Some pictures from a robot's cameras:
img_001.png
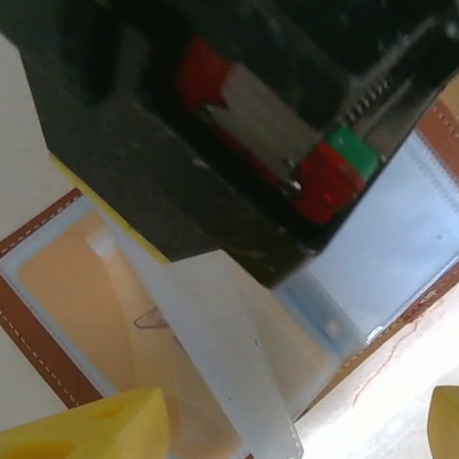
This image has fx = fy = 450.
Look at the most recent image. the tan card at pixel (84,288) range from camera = 14 cm
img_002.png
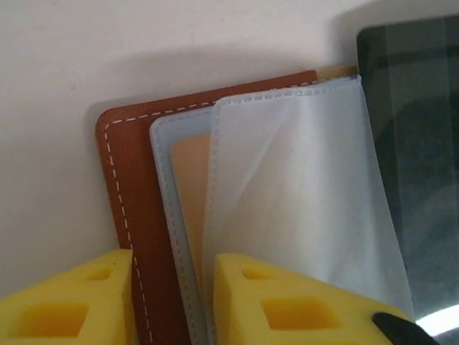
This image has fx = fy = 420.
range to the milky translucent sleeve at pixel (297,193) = 10 cm
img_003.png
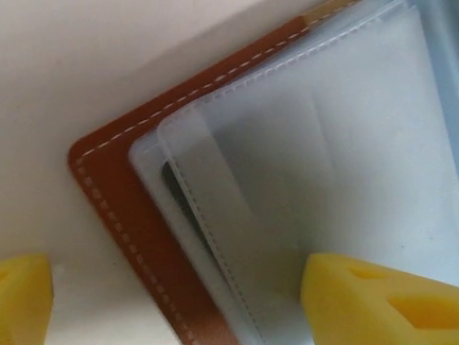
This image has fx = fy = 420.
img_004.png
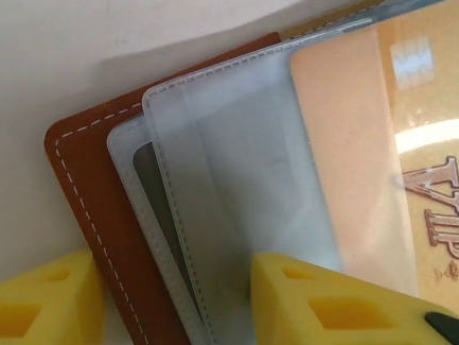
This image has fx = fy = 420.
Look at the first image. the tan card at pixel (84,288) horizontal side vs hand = left
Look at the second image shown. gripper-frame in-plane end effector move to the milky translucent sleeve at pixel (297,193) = right: 3 cm, up: 1 cm
